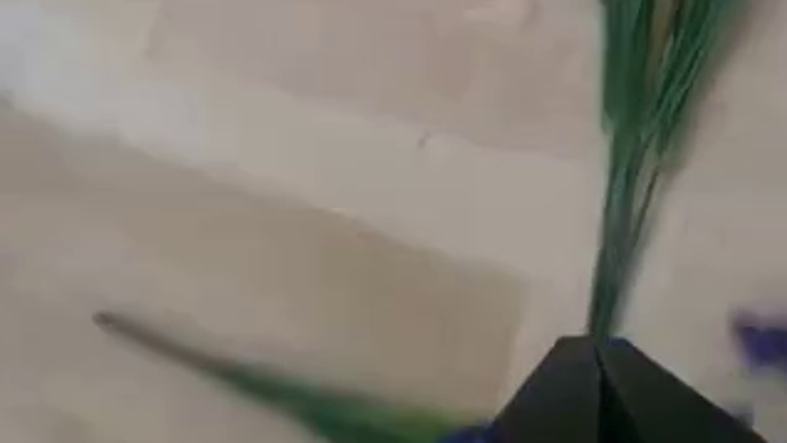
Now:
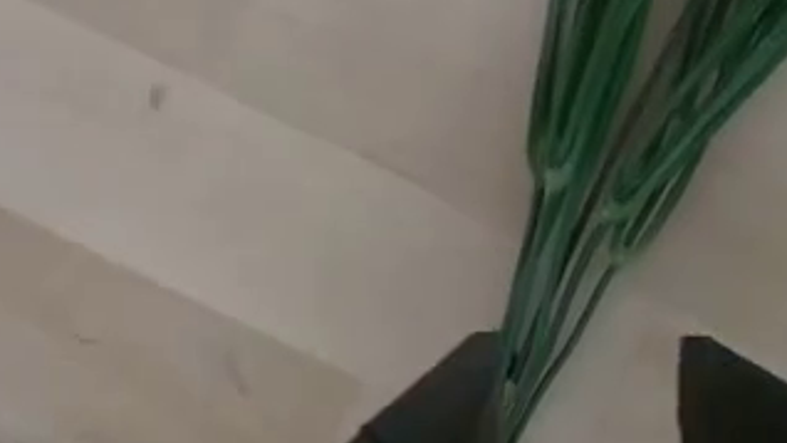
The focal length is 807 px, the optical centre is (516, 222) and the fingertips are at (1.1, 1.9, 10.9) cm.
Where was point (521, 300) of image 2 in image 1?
[611, 198]
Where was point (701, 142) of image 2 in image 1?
[688, 78]
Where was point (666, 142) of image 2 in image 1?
[668, 84]
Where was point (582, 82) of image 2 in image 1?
[621, 74]
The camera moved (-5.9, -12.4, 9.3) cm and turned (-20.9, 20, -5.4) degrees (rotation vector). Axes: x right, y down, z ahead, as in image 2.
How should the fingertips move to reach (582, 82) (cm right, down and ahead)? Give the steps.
Match in image 1: (621, 74)
Lens distortion: small
Corrected for the turn = (621, 74) rotated by (20.9, -20, 5.4) degrees = (359, -277)
Shift in y = -277 - 82 = -359 px
Pixels from centre = -277 - 222 = -499 px
Depth = (focal length * move down - pixels from centre * move ahead) / shift = (807 * (-12.4) - (-499) * 9.3) / (-359) = (-10006.8 - (-4640.7)) / (-359) = -5366.1 / (-359) = 14.9 cm
Right of the camera = (x - centre x) * depth / focal length = (582 - 516) * 14.9 / 807 = 1.2 cm
Down from the camera = (y - centre y) * depth / focal length = (82 - 222) * 14.9 / 807 = -2.6 cm
From the fingertips = (right, down, depth) - fingertips = (1.2, -2.6, 14.9) - (1.1, 1.9, 10.9) = (0.1, -4.5, 4.0) cm
Would closing now pinch that exact spot? no
